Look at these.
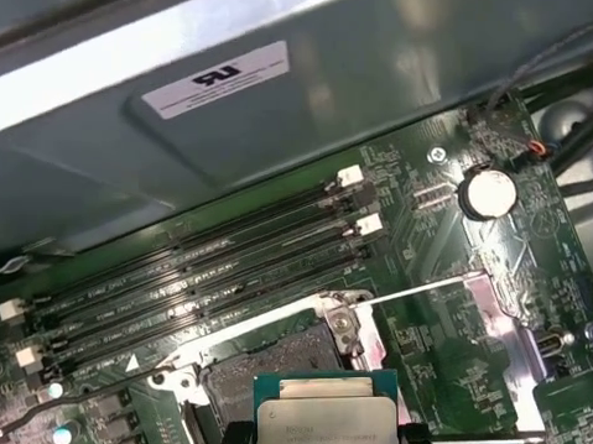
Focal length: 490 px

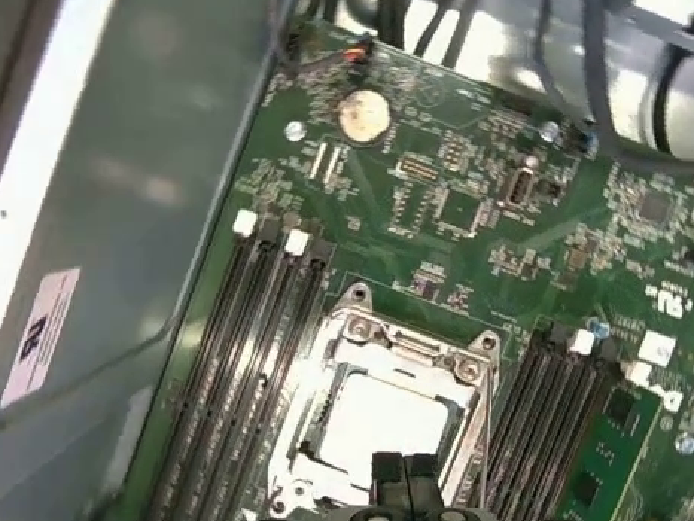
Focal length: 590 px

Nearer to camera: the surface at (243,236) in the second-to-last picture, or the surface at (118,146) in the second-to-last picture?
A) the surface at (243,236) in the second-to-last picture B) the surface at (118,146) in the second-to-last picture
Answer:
B) the surface at (118,146) in the second-to-last picture
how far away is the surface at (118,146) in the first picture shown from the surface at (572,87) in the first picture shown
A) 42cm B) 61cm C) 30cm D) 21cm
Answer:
D) 21cm
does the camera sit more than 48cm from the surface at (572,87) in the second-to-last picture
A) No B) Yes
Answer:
A) No
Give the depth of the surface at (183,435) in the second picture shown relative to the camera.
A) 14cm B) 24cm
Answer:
B) 24cm
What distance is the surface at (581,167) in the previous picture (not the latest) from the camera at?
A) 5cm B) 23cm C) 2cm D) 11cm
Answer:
B) 23cm
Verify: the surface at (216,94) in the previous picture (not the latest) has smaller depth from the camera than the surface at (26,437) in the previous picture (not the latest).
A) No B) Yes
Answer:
B) Yes
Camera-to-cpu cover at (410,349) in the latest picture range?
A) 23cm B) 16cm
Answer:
A) 23cm
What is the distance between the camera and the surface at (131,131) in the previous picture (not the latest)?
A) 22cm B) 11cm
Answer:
B) 11cm
